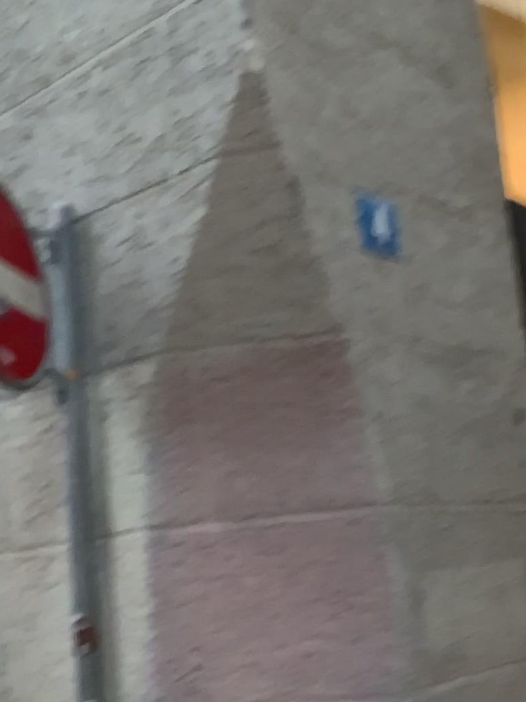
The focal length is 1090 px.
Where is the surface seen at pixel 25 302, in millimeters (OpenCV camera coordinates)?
(-604, -125, 2807)

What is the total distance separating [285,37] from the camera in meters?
2.86

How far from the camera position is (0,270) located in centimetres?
273

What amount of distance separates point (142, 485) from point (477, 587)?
1.01 m

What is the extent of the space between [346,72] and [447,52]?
0.67 m

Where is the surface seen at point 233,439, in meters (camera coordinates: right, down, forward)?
(-0.07, 0.22, 2.75)

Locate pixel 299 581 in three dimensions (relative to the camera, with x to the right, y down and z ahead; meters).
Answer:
(0.09, 0.56, 2.68)

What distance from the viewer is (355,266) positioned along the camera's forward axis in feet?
9.59

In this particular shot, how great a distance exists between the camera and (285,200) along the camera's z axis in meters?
2.72

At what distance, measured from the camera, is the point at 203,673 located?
267cm

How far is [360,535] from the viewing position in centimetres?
269

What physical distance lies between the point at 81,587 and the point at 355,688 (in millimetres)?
761

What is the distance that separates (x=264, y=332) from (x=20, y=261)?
673 millimetres

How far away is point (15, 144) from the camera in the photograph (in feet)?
10.7

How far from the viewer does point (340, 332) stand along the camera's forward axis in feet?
9.09

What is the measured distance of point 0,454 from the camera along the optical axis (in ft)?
10.4
